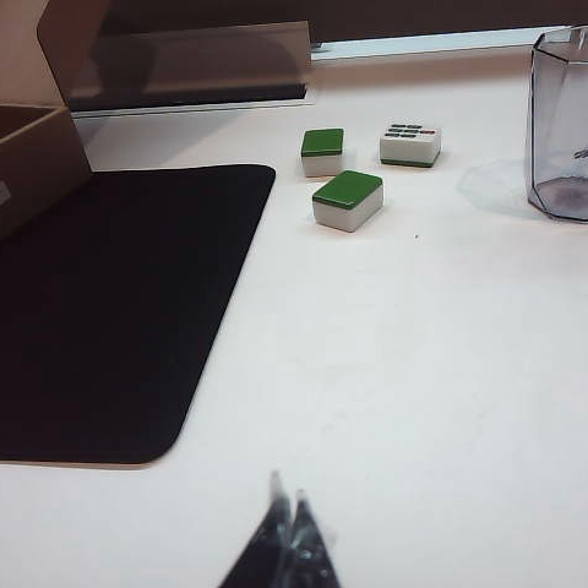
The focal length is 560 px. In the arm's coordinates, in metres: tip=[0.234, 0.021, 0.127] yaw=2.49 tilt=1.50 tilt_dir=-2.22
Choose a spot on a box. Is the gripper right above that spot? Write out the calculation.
Box: pixel (12, 147)
Where the gripper would land: below the image
Offset right in the image ≈ -0.234 m
Offset up in the image ≈ 0.320 m
Image right, in the arm's axes = (cos(yaw), sin(yaw)) = (cos(2.49), sin(2.49)) = (-0.795, 0.606)
Image up, in the arm's axes = (-sin(yaw), cos(yaw)) = (-0.606, -0.795)
Move = offset right × image right + offset up × image up = -0.234 × (-0.795, 0.606) + 0.320 × (-0.606, -0.795) = (-0.008, -0.396) m
Goal = tip + move = (0.234, 0.021) + (-0.008, -0.396) = (0.226, -0.375) m
Distance to move = √((-0.008)² + (-0.396)²) = 0.396 m
Lined up (within 0.02 m)? 0.396 ≥ 0.02, so no
